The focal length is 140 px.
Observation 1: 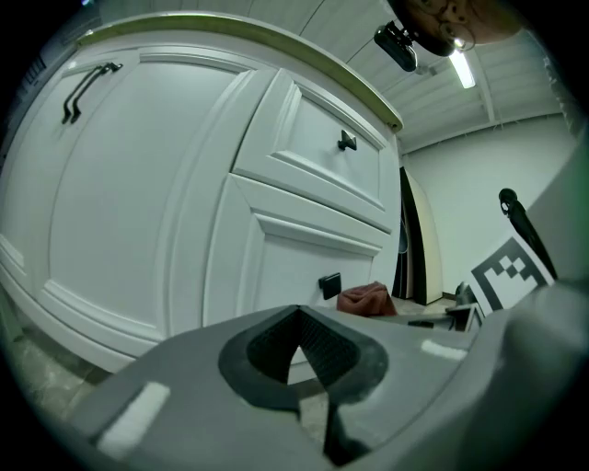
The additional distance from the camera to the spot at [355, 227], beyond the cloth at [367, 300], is 5.7 cm.
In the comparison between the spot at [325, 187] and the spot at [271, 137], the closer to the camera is the spot at [271, 137].
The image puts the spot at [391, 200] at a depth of 25.6 cm.
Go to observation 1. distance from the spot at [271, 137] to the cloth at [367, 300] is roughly 22.2 cm
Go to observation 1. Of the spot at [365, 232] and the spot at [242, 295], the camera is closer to the spot at [242, 295].
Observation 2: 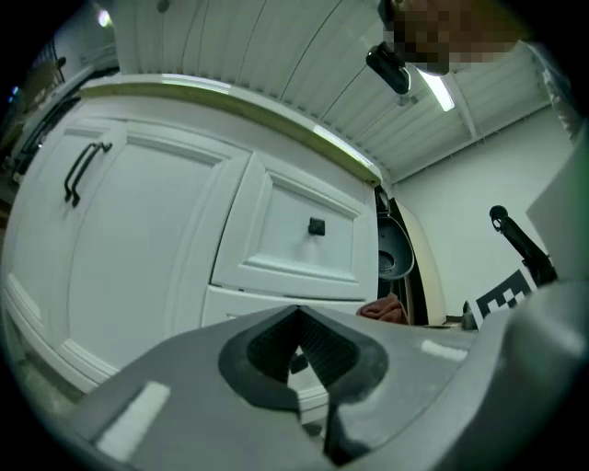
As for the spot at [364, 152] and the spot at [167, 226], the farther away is the spot at [364, 152].
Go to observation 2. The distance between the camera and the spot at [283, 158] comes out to 25.5 cm.
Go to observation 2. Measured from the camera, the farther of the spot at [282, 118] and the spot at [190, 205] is the spot at [282, 118].
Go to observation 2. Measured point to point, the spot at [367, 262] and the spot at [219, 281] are 29.5 cm apart.
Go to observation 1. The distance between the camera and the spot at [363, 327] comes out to 6.6 cm.
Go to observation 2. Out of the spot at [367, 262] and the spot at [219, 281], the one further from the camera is the spot at [367, 262].
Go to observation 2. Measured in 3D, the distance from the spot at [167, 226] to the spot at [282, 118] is 29.3 cm.
